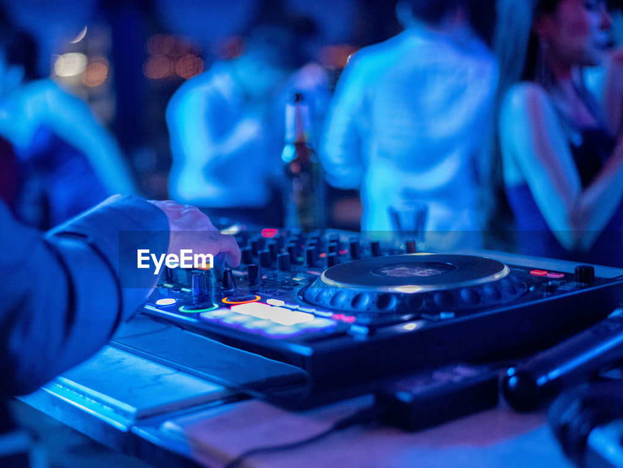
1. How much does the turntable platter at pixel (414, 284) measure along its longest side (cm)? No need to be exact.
About 20 centimeters.
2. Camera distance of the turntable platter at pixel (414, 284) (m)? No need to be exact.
About 0.89 meters.
